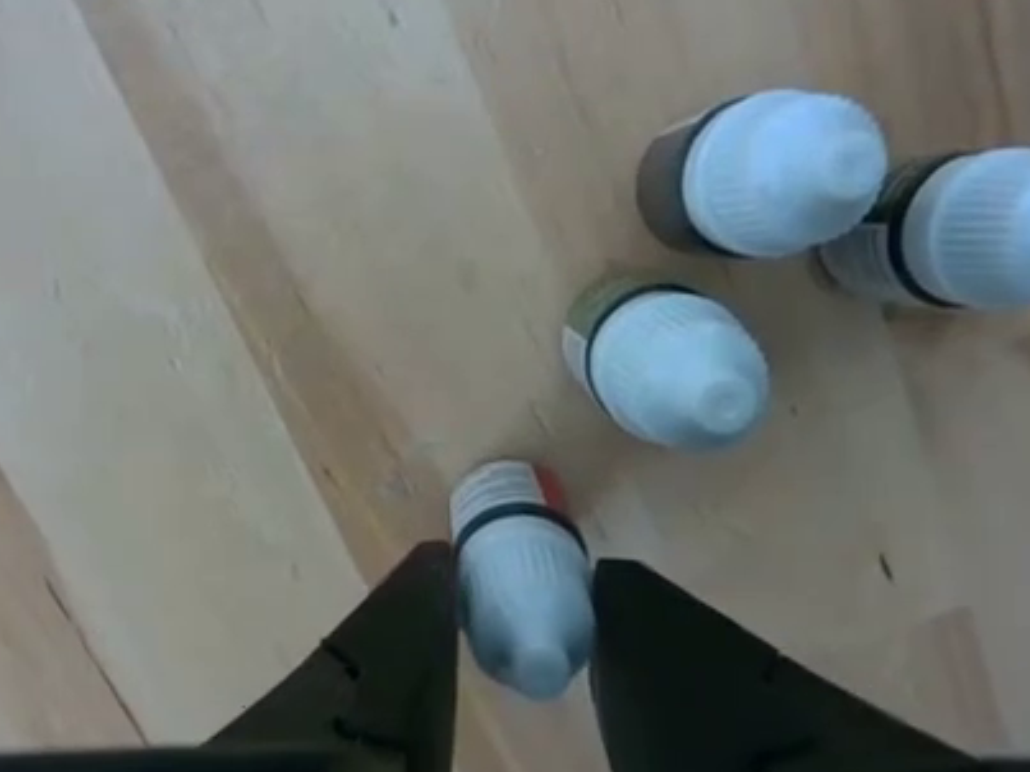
How wide do my fingers need to spread to hold the white cap @ x=788, y=154 in cm?
1.6 centimetres
Please compute the straight-line distance between the small bottle @ x=1003, y=228 and the white cap @ x=788, y=154. (Unit: cm)
2.5 centimetres
